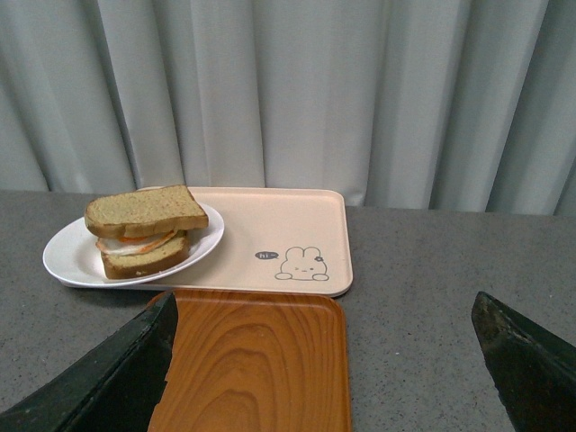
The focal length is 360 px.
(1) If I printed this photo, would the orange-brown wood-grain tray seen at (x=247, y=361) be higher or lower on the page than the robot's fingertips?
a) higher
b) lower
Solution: b
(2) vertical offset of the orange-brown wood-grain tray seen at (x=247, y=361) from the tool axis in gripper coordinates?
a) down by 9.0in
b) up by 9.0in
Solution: a
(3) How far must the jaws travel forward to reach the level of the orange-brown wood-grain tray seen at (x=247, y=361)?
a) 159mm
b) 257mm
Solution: a
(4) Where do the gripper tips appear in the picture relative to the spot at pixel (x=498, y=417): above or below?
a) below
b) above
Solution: b
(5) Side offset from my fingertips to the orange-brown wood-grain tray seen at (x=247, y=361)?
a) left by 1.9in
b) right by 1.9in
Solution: a
